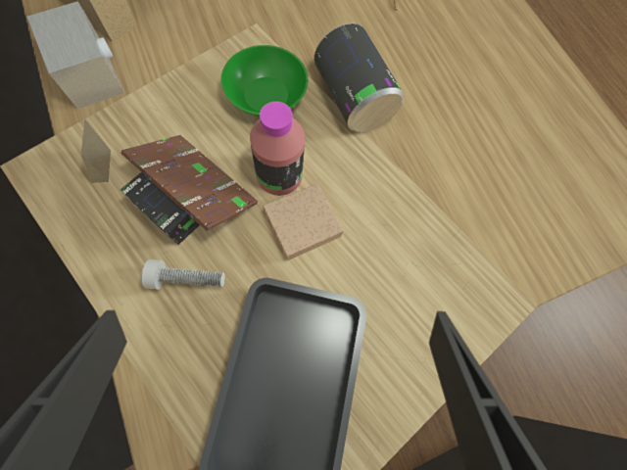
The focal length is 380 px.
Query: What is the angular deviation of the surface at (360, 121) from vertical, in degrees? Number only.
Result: 0
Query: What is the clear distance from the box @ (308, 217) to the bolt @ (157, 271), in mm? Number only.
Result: 67
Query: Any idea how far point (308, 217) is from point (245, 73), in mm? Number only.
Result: 220
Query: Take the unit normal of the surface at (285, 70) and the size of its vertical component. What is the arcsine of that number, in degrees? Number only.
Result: 41
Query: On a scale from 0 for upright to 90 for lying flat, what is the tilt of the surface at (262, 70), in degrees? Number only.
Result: 49
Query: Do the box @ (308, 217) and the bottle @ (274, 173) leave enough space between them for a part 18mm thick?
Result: no
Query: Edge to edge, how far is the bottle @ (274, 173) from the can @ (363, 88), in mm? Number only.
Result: 69
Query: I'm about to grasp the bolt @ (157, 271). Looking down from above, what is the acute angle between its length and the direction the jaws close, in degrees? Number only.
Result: 4
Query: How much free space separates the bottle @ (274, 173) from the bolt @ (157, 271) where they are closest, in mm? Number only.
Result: 110
